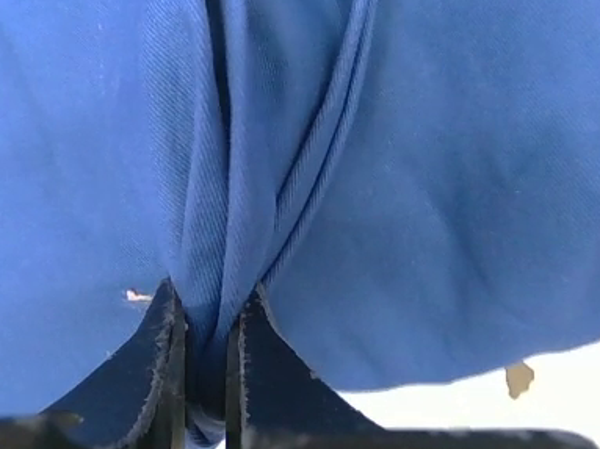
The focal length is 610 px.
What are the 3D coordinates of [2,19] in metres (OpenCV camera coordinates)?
(-0.082, -0.056, 0.159)

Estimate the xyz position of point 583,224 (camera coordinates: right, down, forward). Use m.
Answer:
(0.072, 0.000, 0.160)

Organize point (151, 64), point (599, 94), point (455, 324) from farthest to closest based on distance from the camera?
point (455, 324), point (599, 94), point (151, 64)

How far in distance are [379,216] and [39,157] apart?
0.098m

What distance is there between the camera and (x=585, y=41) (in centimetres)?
15.0

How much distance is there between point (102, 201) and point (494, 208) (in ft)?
0.354

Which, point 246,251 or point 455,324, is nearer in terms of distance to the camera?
point 246,251

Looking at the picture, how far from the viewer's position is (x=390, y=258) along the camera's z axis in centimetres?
17.1

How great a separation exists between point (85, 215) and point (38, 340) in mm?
44

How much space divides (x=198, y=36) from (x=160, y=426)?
8.6 cm

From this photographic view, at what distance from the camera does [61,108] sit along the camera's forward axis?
0.540 feet

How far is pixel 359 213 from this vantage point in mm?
166

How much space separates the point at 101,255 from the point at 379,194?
0.083 m

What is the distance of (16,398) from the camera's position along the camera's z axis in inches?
7.53

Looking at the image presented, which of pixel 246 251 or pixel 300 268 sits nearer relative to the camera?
pixel 246 251

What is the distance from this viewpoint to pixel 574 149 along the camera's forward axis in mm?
156

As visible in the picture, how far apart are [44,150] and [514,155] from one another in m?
0.129

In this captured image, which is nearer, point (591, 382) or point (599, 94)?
point (599, 94)

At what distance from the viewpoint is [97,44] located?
6.20 inches

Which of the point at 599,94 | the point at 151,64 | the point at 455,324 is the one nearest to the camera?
the point at 151,64

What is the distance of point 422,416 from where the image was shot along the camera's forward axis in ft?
0.631

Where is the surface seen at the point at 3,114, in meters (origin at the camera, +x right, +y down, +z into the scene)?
(-0.085, -0.031, 0.167)

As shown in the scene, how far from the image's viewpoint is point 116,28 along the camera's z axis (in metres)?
0.154
